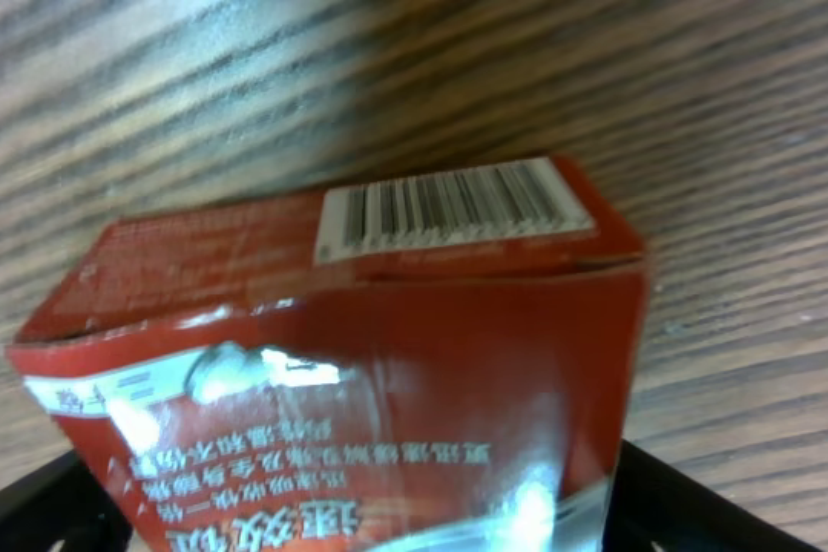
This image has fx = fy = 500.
Query: Is the red box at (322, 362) less than 110 millimeters from the gripper's fingertips?
a) Yes
b) No
Result: a
